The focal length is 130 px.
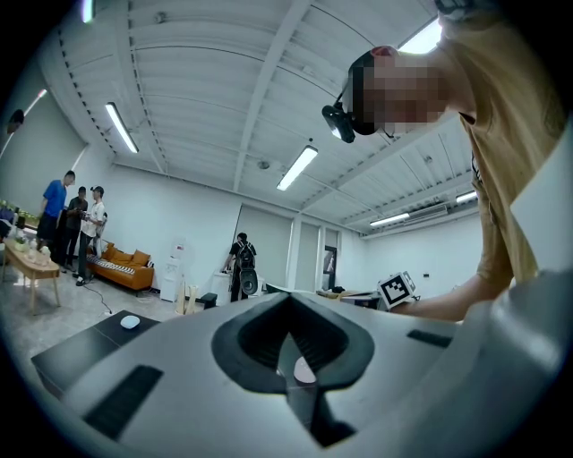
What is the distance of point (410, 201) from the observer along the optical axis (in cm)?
254.2

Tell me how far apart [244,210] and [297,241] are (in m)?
1.690

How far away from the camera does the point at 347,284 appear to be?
4.301 m

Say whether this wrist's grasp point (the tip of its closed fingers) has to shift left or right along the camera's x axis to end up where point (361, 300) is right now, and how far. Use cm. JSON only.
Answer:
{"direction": "right", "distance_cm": 18.1}

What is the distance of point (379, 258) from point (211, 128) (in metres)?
5.940

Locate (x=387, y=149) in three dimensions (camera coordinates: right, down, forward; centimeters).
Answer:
(149.4, -118.6, 159.9)

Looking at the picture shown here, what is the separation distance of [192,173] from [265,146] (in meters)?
2.096

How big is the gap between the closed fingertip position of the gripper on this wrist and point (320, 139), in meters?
2.197

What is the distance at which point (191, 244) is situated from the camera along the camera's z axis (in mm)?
2633

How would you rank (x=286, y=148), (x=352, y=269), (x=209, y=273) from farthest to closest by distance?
1. (x=352, y=269)
2. (x=209, y=273)
3. (x=286, y=148)

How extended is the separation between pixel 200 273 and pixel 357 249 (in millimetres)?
5180

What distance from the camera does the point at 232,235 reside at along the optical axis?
3133mm

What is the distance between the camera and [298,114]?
4.682ft

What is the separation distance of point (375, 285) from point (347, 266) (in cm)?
134.2

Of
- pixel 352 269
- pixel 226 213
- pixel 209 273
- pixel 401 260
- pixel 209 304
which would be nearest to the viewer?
pixel 209 304

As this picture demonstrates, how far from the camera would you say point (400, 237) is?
3820 mm

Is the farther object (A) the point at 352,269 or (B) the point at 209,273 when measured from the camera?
(A) the point at 352,269

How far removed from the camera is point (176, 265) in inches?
84.94

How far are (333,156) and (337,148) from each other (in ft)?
0.583

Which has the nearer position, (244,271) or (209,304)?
(209,304)

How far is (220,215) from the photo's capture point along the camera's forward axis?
3097mm

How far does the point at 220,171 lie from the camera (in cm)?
272.5

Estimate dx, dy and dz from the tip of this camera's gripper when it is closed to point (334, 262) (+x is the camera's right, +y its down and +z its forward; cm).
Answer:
(162.3, 115.7, 442.9)

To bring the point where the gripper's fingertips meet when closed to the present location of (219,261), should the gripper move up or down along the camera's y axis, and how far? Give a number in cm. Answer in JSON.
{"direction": "down", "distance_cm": 71.4}

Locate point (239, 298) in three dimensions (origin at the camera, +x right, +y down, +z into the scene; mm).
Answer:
(-893, 1295, 2250)

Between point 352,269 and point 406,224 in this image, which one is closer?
point 406,224

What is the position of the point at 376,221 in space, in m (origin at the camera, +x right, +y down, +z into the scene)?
(2.577, -0.200, 3.534)
